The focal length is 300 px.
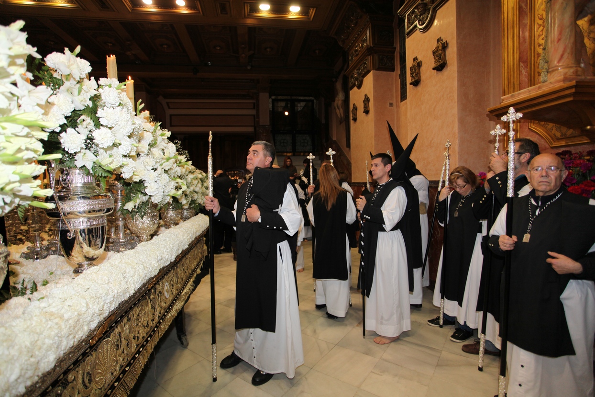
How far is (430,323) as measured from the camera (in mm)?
3635

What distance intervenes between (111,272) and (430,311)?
388 cm

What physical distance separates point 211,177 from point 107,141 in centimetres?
96

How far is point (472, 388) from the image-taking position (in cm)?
248

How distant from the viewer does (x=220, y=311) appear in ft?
13.6

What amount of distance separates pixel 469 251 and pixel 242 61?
10728mm

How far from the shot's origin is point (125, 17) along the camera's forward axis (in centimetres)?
809

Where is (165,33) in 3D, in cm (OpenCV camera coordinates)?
(-420, -525, 968)

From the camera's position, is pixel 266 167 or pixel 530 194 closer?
pixel 530 194

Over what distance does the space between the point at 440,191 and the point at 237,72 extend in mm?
10458

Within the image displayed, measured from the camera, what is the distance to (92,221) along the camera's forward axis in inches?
62.7

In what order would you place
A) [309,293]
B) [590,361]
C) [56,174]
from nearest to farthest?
[56,174] < [590,361] < [309,293]

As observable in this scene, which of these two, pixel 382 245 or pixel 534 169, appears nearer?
pixel 534 169

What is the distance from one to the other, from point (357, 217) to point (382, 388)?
80.9 inches

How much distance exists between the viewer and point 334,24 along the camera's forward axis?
8.43 metres

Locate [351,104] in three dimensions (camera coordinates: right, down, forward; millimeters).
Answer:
(1549, -2699, 8734)

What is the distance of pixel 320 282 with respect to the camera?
414 cm

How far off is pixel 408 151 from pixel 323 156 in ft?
35.1

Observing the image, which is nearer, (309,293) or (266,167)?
(266,167)

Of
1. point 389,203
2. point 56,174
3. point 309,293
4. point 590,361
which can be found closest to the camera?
point 56,174

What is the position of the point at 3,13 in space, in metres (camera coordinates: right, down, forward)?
(-7.57, -4.76, 7.80)

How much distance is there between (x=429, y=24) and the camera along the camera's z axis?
16.3 ft

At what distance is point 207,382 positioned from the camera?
2.62 metres
